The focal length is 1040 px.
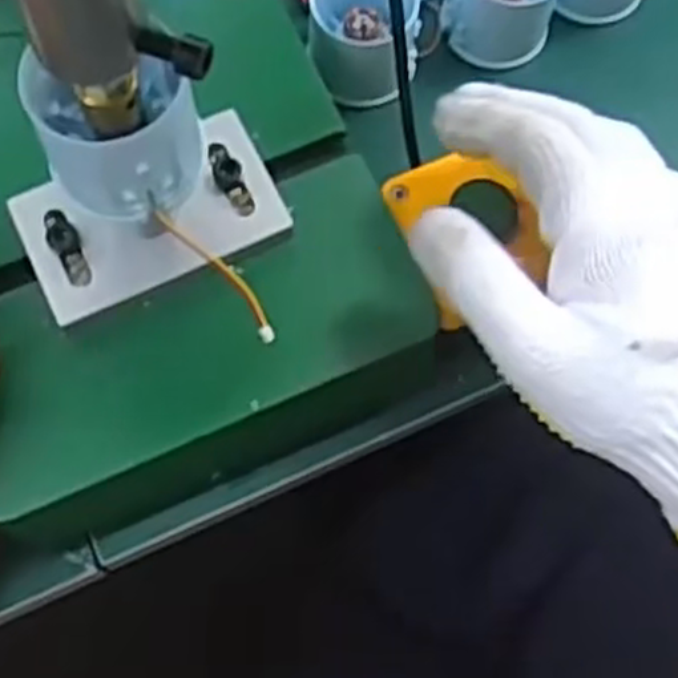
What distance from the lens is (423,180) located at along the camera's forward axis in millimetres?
439

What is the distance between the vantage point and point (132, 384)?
1.324 feet

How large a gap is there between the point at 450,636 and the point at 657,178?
25.4cm

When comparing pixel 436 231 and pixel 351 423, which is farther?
pixel 351 423

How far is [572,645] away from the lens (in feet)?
1.44

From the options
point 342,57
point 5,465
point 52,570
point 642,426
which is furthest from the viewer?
point 342,57

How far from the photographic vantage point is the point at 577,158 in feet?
1.14

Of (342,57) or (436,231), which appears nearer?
(436,231)

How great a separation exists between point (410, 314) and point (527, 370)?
0.254ft

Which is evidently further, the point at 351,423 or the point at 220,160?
the point at 351,423

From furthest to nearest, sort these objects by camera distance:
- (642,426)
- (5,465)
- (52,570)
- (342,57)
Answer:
(342,57), (52,570), (5,465), (642,426)

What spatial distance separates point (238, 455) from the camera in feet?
1.50

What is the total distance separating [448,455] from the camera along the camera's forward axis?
0.50 metres

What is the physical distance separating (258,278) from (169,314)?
0.124 ft

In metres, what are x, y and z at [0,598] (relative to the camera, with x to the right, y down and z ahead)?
(-0.141, 0.108, 0.439)

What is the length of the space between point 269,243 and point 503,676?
0.22m

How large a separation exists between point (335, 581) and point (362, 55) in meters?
0.29

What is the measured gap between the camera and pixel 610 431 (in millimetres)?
345

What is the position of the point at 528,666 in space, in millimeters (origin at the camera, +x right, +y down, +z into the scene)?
(83, 143, 457)

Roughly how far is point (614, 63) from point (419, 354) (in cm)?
20.6

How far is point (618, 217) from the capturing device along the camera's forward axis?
33.8 cm

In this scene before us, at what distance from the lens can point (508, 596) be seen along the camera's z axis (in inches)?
18.37

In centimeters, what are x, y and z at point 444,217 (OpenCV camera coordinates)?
(3.6, -4.2, 35.7)
